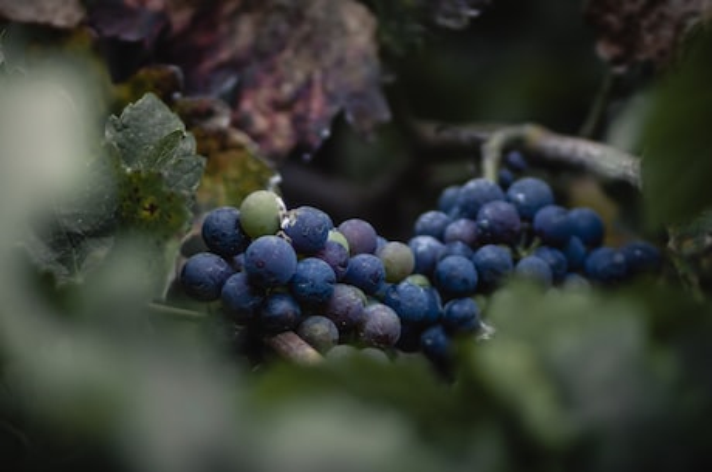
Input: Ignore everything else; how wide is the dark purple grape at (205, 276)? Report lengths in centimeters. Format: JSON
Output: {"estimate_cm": 1.3}
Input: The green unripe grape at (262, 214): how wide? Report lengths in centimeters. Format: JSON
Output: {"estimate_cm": 1.3}
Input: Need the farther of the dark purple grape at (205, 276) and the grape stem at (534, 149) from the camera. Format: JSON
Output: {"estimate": "grape stem"}
